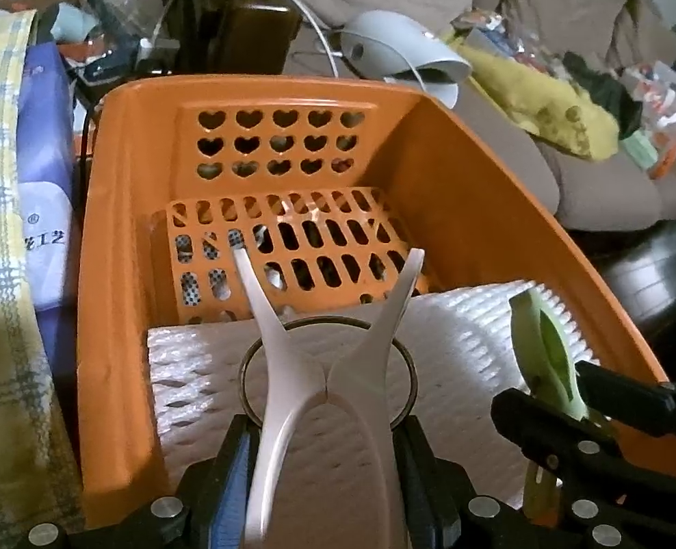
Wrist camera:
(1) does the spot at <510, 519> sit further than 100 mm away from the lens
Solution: No.
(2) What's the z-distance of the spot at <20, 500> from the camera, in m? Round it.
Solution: 0.09 m.
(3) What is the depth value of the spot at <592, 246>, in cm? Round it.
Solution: 136 cm.
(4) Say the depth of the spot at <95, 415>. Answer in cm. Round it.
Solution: 9 cm.
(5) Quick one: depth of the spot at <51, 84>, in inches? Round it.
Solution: 8 in.
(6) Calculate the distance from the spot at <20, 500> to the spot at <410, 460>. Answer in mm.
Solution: 120 mm.
